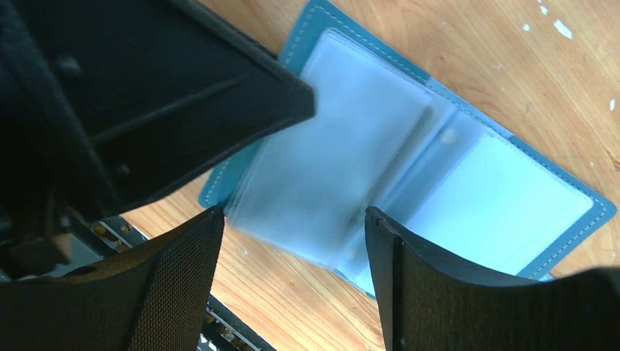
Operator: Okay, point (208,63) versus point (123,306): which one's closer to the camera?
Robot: Point (123,306).
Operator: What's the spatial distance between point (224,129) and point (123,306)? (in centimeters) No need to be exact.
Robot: 6cm.
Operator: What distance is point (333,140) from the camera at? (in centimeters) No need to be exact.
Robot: 14cm.
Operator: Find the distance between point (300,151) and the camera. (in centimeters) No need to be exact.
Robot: 14cm.
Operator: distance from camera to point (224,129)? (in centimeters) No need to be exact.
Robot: 11cm.
